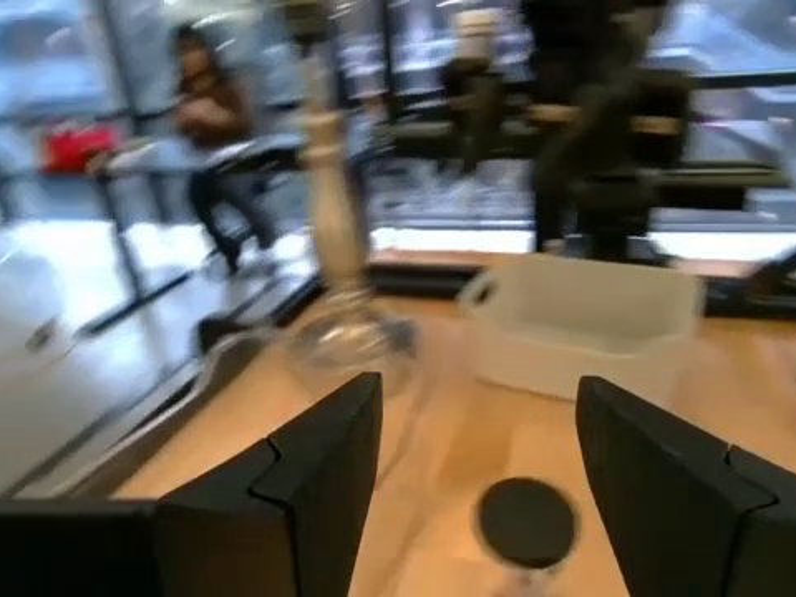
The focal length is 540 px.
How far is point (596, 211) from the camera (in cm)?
57.2
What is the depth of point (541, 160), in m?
0.327
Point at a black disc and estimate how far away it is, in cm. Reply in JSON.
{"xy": [528, 521], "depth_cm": 23.7}
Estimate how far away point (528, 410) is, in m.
0.467
